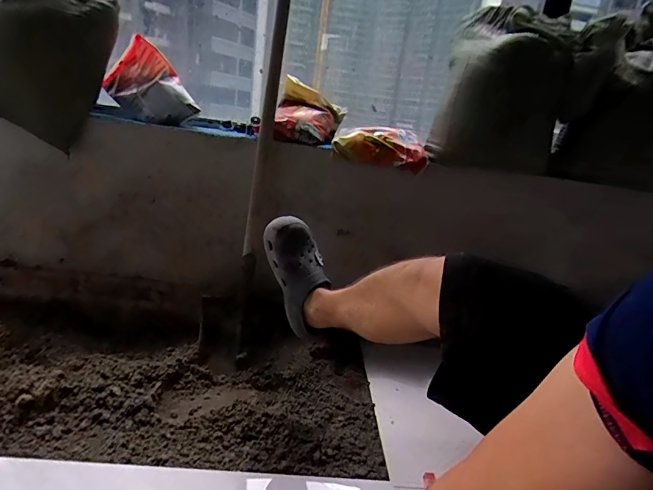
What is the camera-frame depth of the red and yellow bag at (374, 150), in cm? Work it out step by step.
Edge pixels: (333, 138), (429, 158)
Real span across the view ≈ 26.7 cm
Span in the image = √((429 - 333)² + (158 - 138)²) = 98 px
Focal length ≈ 400 px
Depth = focal length · real span / span in the image = 400 · 26.7 / 98 = 109.0 cm
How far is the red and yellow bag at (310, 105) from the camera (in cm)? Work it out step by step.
Edge pixels: (278, 104), (334, 135)
Real span across the view ≈ 17.7 cm
Span in the image = √((334 - 278)² + (135 - 104)²) = 64 px
Depth = focal length · real span / span in the image = 400 · 17.7 / 64 = 110.6 cm
